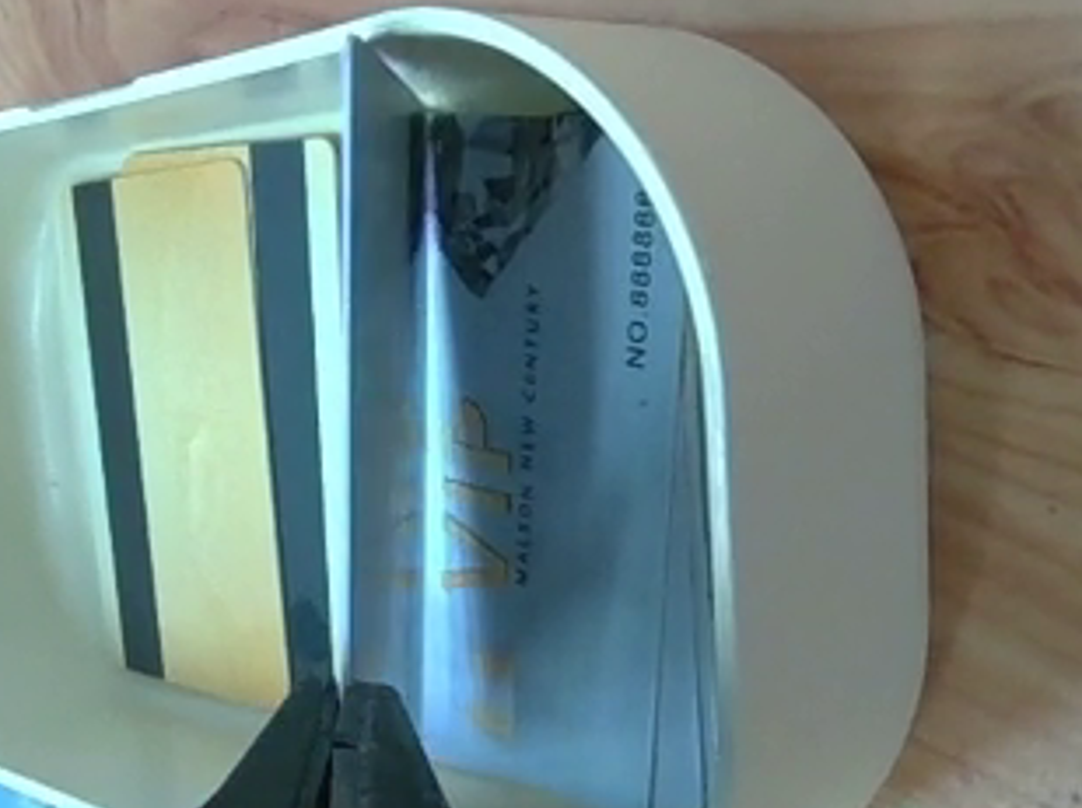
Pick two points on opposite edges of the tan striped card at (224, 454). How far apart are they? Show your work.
Real span ≈ 8.8 cm
Edge pixels: (203, 150), (242, 701)
Span in pixels = √((242 − 203)² + (701 − 150)²) = 552 px
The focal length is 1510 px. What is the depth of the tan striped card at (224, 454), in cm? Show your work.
Distance from the camera = focal length × real span ÷ span in pixels = 1510 × 8.8 ÷ 552 = 24.1 cm
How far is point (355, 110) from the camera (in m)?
0.159
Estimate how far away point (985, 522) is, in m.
0.156
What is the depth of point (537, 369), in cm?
18.2
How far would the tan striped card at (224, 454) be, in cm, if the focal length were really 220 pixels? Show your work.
Distance from the camera = focal length × real span ÷ span in pixels = 220 × 8.8 ÷ 552 = 3.5 cm
